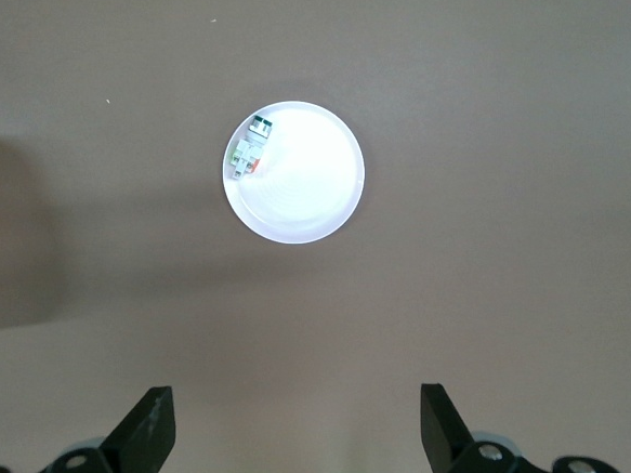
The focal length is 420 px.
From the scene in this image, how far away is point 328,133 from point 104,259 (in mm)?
350

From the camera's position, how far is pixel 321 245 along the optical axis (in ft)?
1.927

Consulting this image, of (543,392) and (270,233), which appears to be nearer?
(270,233)

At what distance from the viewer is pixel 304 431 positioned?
2.137ft

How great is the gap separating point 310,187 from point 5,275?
17.09 inches

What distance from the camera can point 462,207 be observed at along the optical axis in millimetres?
583

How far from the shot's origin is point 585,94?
0.556 meters

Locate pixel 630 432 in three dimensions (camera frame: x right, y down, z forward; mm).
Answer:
(526, 327, 678)

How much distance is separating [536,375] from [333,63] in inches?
22.00

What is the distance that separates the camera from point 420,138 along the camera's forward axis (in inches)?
22.07

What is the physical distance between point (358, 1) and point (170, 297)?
0.465 meters

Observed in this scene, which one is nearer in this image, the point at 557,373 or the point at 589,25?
the point at 589,25

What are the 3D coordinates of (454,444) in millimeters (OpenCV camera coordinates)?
(38, 57, 112)

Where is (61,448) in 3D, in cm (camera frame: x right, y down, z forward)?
(-38.8, 32.4, 63.9)

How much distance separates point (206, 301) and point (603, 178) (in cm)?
59.1

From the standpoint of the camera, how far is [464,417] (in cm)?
65.8

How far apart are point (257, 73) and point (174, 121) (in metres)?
0.123

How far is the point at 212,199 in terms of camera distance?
0.568 m

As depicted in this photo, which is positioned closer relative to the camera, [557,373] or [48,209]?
[48,209]

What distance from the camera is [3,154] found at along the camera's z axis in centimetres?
54.4

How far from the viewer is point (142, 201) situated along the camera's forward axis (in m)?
0.565

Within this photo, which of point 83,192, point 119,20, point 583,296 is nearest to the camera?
point 119,20

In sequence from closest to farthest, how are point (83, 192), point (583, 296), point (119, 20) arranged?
point (119, 20) → point (83, 192) → point (583, 296)
